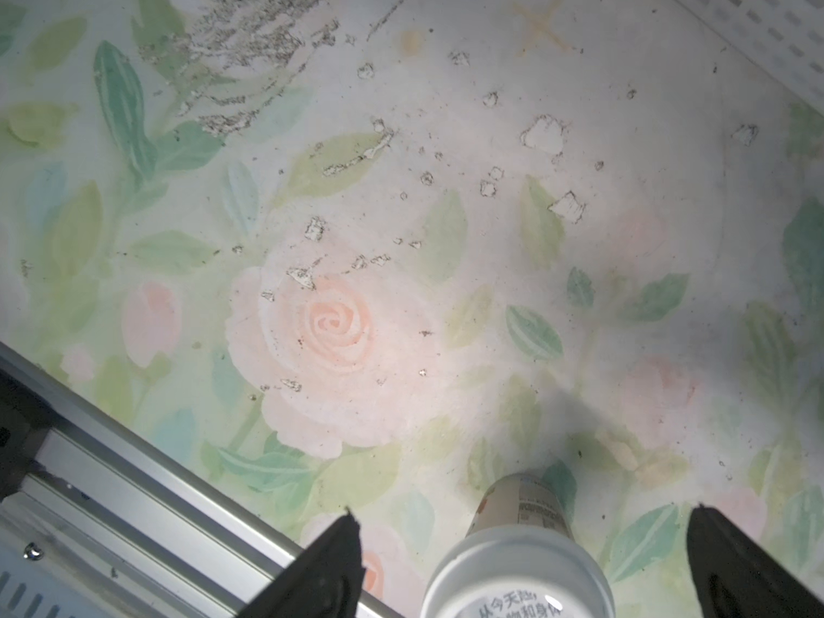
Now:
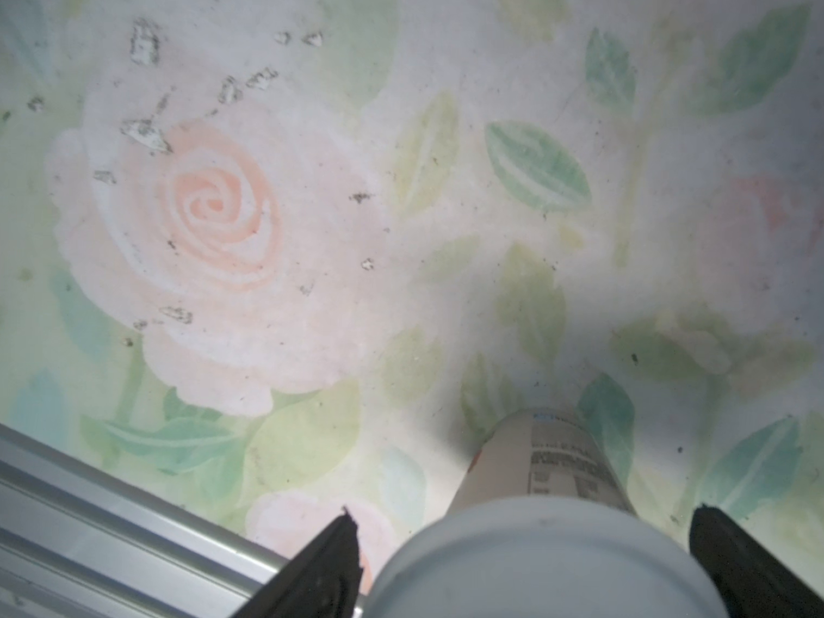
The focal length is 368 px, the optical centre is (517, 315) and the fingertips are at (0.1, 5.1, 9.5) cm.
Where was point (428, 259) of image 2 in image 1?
[461, 375]
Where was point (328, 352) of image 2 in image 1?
[386, 422]
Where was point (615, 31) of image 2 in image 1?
[585, 269]
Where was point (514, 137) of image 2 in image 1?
[522, 315]
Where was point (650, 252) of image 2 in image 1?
[594, 391]
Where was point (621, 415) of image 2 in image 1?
[568, 489]
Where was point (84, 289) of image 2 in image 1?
[233, 360]
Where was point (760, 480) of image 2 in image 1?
[653, 544]
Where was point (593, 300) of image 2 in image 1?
[558, 414]
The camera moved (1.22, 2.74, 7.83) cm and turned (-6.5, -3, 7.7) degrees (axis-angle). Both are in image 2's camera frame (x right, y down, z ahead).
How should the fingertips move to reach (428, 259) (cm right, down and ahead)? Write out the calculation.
Same point in image 1: (461, 375)
Lens distortion: small, but non-square pixels can throw off triangulation
Depth by eye ≈ 12.0 cm
Right of the camera = (x − centre x) × depth / focal length = (428 − 517) × 12.0 / 368 = -2.9 cm
Down from the camera = (y − centre y) × depth / focal length = (259 − 315) × 12.0 / 368 = -1.8 cm
From the fingertips = (right, down, depth) − fingertips = (-2.9, -1.8, 12.0) − (0.1, 5.1, 9.5) = (-3.0, -6.9, 2.5) cm
Between the fingers? no
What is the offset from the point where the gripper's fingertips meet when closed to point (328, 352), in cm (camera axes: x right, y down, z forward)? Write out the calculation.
Same point in image 1: (386, 422)
Lens distortion: small
Corrected for the turn = (386, 422) rotated by (6.5, 3, -7.7) degrees = (423, 391)
Disparity in x = 423 − 328 = 95 px
Pixels from centre = 423 − 517 = -94 px
Depth = (focal length × move right − pixels from centre × move ahead) / disparity = (368 × 1.22 − (-94) × 7.83) / 95 = (448.96 − (-736.02)) / 95 = 1184.98 / 95 = 12.5 cm
Right of the camera = (x − centre x) × depth / focal length = (328 − 517) × 12.5 / 368 = -6.4 cm
Down from the camera = (y − centre y) × depth / focal length = (352 − 315) × 12.5 / 368 = 1.3 cm
From the fingertips = (right, down, depth) − fingertips = (-6.4, 1.3, 12.5) − (0.1, 5.1, 9.5) = (-6.5, -3.8, 3.0) cm
Between the fingers? no
